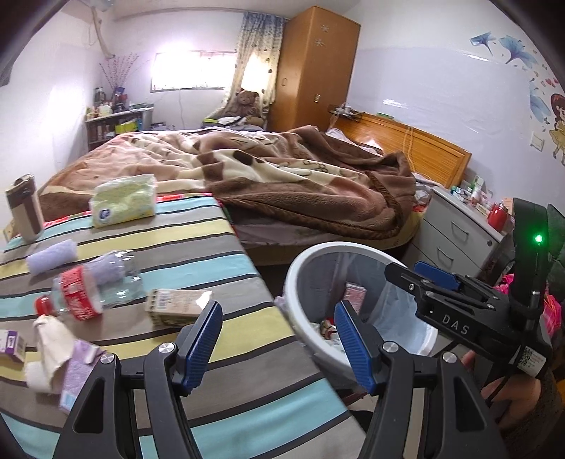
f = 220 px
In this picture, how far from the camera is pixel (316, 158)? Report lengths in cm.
Approximately 103.3 cm

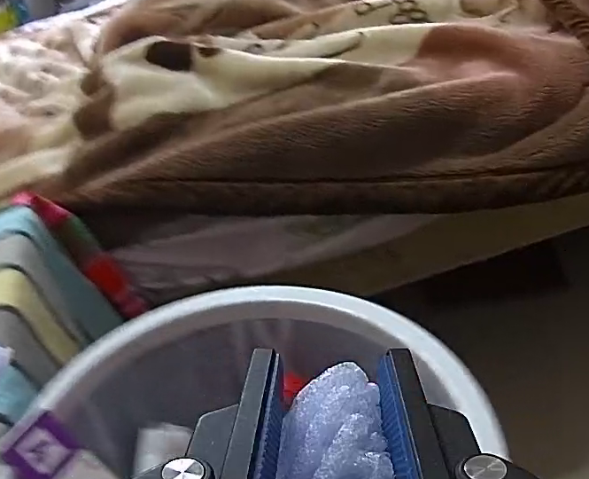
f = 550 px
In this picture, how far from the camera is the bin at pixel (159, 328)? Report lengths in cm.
Approximately 29.1 cm

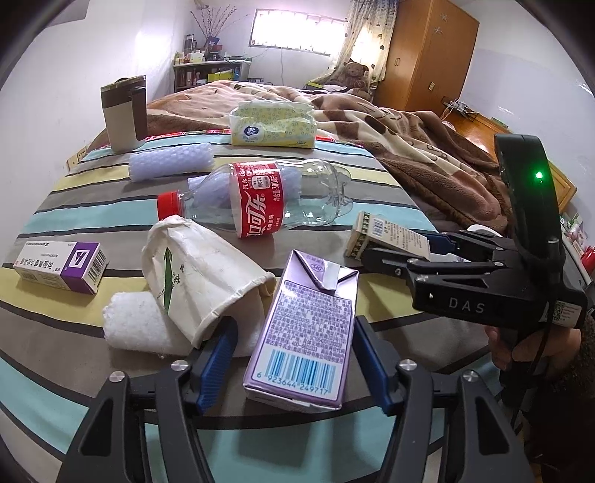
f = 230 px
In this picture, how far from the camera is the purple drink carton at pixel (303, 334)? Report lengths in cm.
Approximately 8.5 cm

